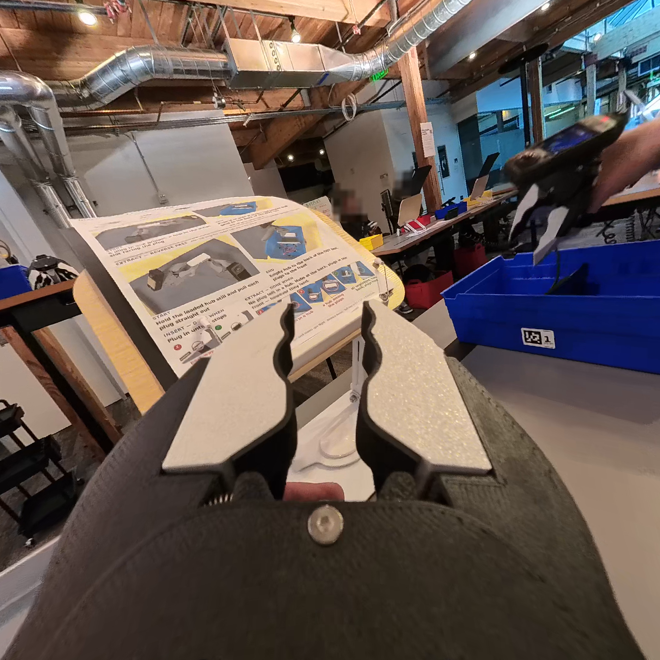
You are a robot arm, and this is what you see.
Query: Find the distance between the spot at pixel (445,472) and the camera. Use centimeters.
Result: Approximately 6.1 centimeters.
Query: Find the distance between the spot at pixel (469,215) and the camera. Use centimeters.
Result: It's 283.0 centimeters away.
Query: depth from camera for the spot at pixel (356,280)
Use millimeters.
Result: 367 millimeters or so.
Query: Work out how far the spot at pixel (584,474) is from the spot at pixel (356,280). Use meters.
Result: It comes to 0.298 meters.
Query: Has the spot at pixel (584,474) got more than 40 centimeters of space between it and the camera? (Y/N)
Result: N.
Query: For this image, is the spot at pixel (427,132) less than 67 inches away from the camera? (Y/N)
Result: N.
